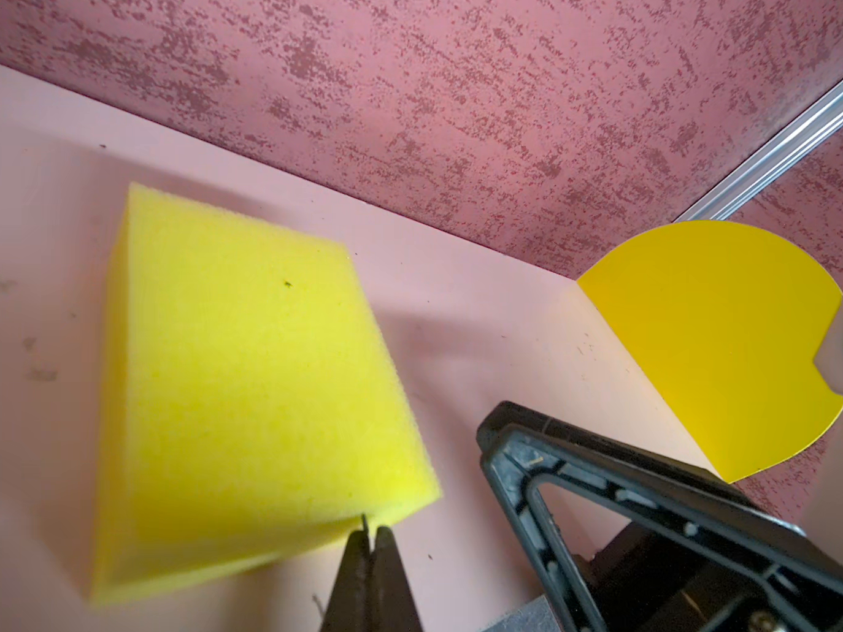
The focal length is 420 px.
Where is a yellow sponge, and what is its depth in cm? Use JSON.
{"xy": [262, 436], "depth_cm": 8.7}
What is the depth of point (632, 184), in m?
0.52
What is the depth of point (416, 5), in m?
0.27
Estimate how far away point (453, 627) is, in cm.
11.9
